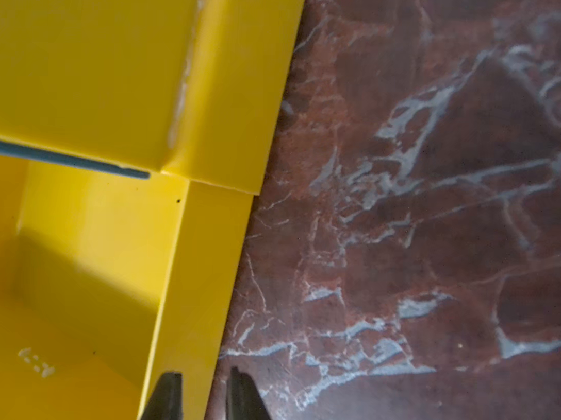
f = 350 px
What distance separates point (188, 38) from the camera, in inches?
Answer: 3.8 in
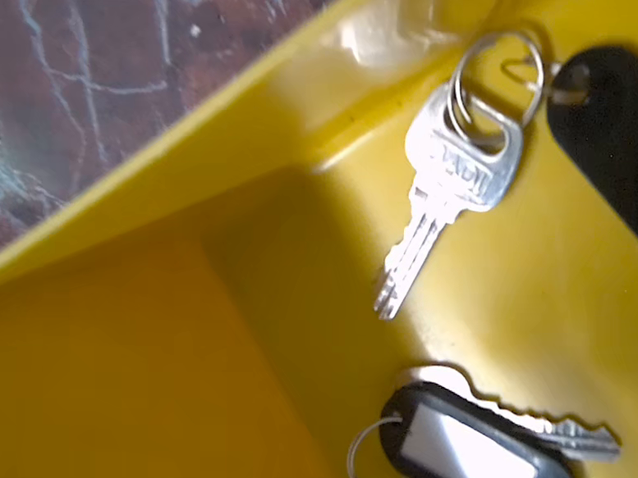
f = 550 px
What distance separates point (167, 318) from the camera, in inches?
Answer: 5.3 in
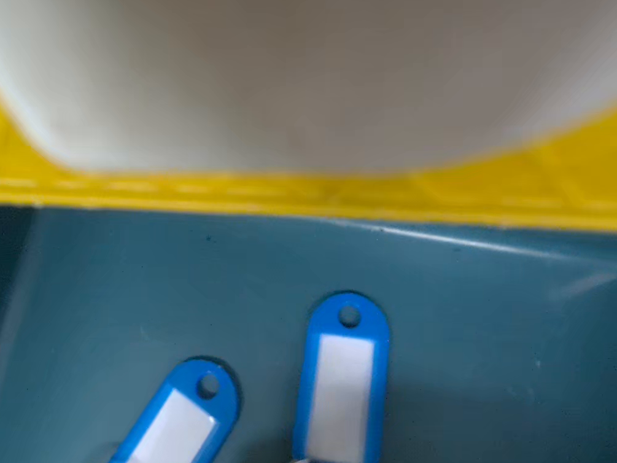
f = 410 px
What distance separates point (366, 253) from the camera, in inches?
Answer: 5.0 in
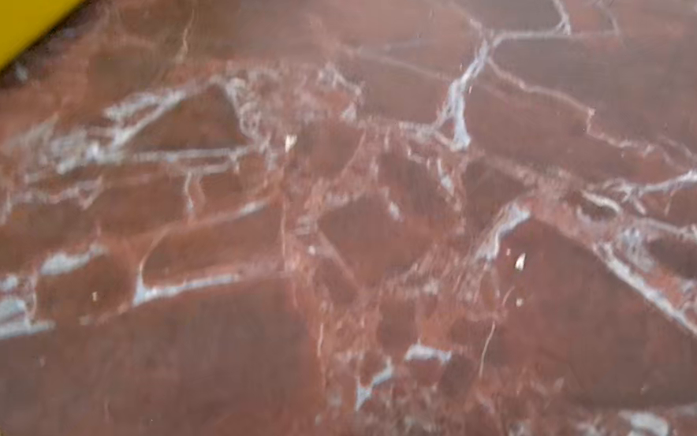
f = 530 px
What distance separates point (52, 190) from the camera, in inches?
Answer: 8.3 in
